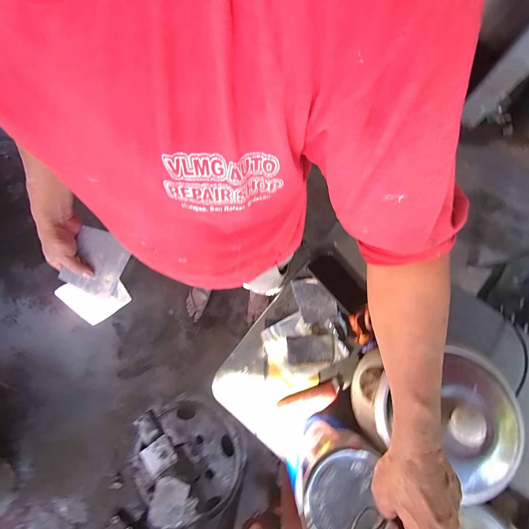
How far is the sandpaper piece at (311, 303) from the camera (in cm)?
69.0
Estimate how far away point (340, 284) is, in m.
0.699
